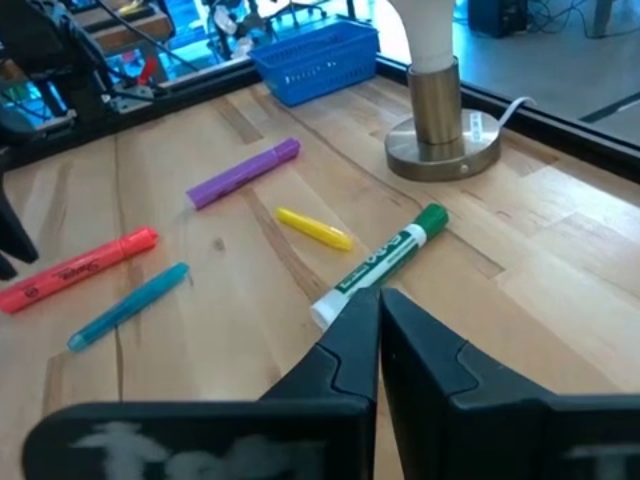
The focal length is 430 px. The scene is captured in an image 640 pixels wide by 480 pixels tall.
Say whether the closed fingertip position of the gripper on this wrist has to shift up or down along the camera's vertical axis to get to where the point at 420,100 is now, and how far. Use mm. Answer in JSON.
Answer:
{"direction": "up", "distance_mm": 128}

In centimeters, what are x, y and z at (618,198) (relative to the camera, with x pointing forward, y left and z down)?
(28.5, -20.4, -2.9)

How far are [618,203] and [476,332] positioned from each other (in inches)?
5.79

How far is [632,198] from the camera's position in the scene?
11.09 inches

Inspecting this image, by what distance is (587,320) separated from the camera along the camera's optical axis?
22.0 centimetres

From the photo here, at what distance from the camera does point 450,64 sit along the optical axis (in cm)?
32.5

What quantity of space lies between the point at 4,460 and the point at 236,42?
378.5 cm

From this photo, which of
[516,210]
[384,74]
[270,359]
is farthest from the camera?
[384,74]

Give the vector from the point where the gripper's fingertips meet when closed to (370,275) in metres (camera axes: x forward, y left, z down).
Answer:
(0.153, -0.014, 0.004)

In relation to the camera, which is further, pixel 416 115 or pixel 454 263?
pixel 416 115

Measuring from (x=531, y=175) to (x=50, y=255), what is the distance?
413mm

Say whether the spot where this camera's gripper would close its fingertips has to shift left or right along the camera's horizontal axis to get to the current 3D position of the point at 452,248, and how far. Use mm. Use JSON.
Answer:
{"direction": "right", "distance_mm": 72}

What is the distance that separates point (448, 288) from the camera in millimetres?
259

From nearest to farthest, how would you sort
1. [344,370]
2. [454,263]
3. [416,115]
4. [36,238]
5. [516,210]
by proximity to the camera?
[344,370] < [454,263] < [516,210] < [416,115] < [36,238]

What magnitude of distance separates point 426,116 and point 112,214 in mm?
307

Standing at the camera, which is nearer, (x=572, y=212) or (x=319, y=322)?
(x=319, y=322)

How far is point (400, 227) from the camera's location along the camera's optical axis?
315 mm

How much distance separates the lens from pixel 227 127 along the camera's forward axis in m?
0.544

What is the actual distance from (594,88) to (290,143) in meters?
2.444

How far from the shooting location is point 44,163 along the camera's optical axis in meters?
0.588

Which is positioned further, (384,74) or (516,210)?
(384,74)

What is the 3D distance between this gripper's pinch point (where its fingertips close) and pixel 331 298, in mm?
144

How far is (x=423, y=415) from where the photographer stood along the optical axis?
6.9cm

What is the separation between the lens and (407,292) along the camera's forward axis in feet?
0.865

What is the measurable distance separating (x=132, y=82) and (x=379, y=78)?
1.231 feet

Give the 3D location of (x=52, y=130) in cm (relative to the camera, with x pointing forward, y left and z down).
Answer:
(62.7, 37.7, -15.5)

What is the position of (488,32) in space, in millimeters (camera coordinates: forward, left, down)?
(3196, -1280, -1571)
